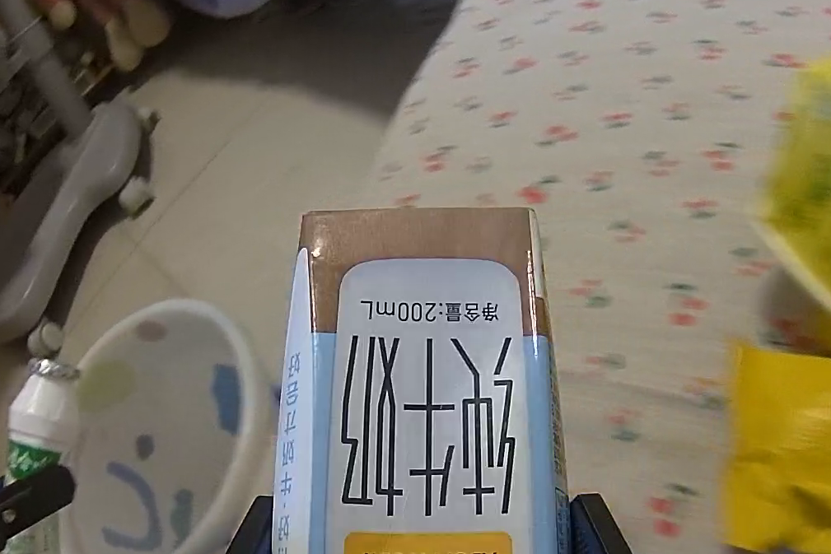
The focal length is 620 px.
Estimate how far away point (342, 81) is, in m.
0.983
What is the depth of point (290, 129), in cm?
97.3
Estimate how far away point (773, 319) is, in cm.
20.0
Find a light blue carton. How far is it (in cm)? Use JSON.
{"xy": [422, 546], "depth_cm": 7.9}
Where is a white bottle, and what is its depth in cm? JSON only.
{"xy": [42, 438], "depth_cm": 20.4}
